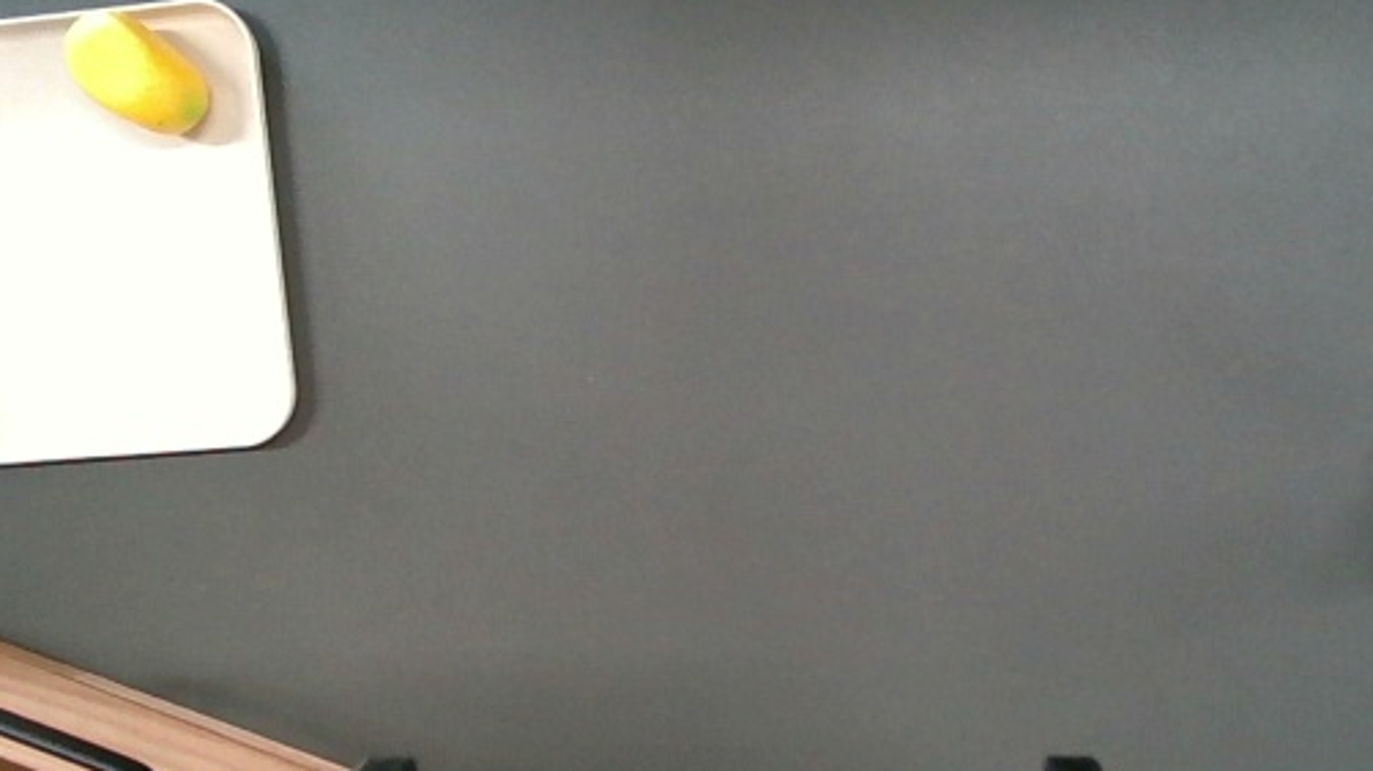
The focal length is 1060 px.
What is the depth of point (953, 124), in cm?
59.6
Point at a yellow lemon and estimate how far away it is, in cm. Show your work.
Pixel: (132, 72)
Endpoints: (107, 107), (163, 40)
Span in pixels = √((163 − 107)² + (107 − 40)²) = 87 px
True span ≈ 4.9 cm
Distance from the camera = focal length × true span / span in pixels = 1060 × 4.9 / 87 = 59.7 cm
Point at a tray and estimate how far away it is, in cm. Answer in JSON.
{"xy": [91, 261], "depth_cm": 64.0}
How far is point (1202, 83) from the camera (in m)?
0.583
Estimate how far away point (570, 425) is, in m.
0.626
